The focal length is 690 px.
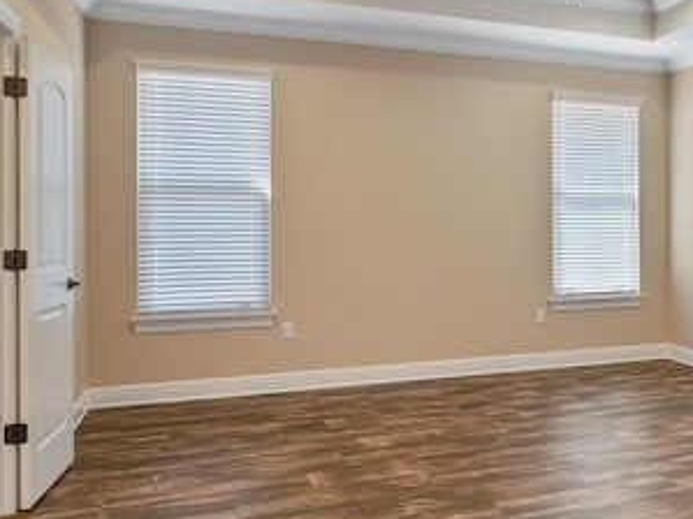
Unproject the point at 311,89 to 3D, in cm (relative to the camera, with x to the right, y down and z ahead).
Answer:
(-23, -130, 528)

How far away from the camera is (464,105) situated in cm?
549

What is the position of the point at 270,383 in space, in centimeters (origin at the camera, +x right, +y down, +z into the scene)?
(-51, 90, 535)

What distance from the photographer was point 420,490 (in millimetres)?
3363

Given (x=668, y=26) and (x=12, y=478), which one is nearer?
(x=12, y=478)

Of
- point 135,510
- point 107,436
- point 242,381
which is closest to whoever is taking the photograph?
point 135,510

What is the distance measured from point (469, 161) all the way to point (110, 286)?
2790mm

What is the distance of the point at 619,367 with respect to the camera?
5.69 meters

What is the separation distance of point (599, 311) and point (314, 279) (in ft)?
8.27

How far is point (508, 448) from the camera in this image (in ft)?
12.7

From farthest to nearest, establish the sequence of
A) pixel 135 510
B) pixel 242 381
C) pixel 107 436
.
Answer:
pixel 242 381, pixel 107 436, pixel 135 510

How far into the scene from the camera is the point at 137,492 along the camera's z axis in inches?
142

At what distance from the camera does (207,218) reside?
17.1ft

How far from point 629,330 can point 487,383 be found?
1.57 metres

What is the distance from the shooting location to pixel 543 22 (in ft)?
16.2

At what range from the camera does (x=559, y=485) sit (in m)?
3.30

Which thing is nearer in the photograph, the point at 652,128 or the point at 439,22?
the point at 439,22

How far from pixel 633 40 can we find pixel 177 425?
4364 mm

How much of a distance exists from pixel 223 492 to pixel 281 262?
2.10 meters

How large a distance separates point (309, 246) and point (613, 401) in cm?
248

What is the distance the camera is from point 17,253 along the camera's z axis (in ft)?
11.0

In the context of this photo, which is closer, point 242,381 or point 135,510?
point 135,510

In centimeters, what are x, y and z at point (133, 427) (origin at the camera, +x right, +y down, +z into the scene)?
(-125, 101, 466)
